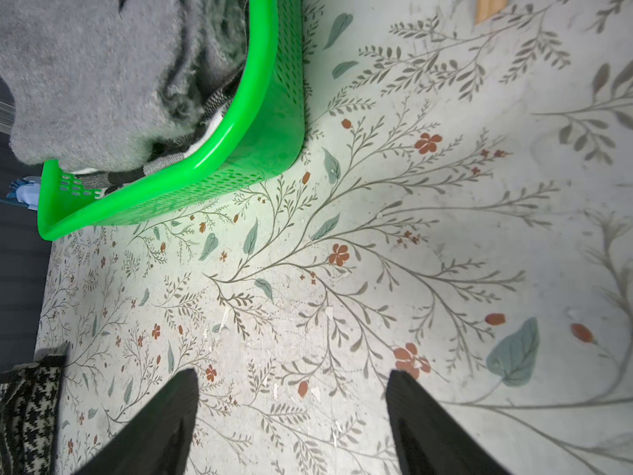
What's the z-distance of the point at (309, 413) from the camera?
19.3 cm from the camera.
Estimate, in the real 3D scene, the distance from the point at (132, 435) to the point at (290, 158).
Just about 19.1 cm.
What's the as-the-crow-flies distance from the point at (357, 256) to the point at (561, 449)?
Approximately 12.9 cm.
which of the point at (132, 435) and the point at (326, 116) does the camera see from farther away
The more distant is the point at (326, 116).
